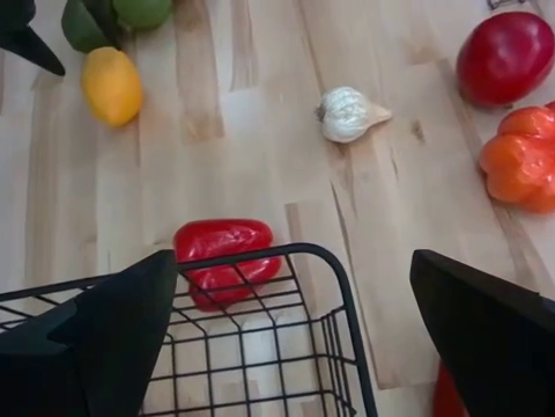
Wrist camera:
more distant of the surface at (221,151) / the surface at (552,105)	The surface at (221,151).
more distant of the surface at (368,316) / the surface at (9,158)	The surface at (9,158).
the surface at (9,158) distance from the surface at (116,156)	0.125 m.
